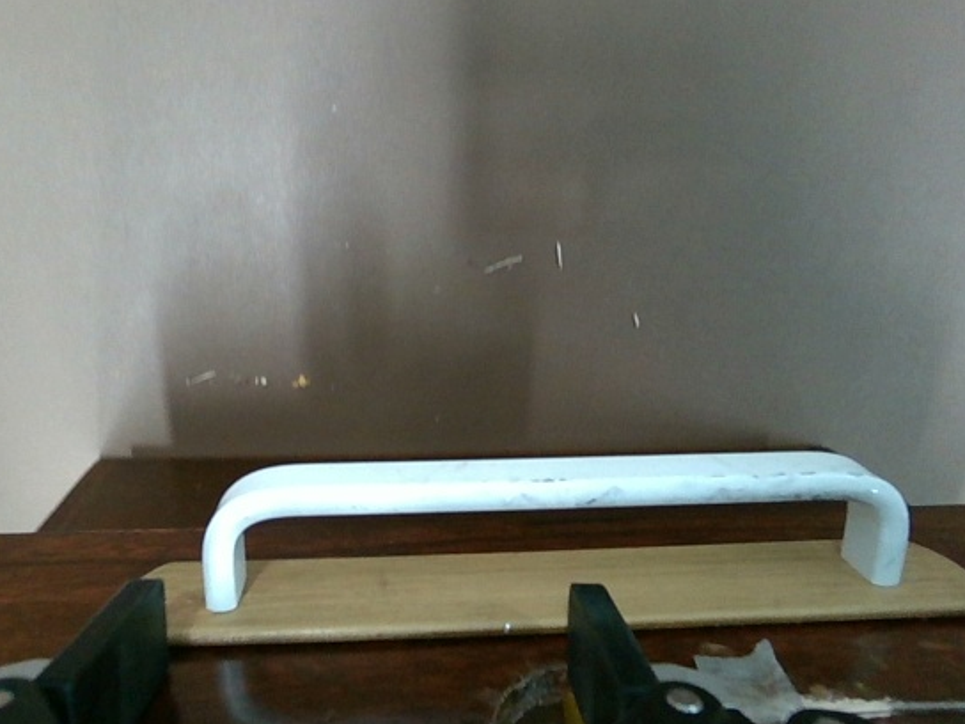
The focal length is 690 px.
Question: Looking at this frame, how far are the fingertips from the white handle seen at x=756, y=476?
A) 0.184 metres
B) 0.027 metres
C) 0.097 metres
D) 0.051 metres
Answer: C

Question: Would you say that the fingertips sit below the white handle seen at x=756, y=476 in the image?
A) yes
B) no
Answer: A

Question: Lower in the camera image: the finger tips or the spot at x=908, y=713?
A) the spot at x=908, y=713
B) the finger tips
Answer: A

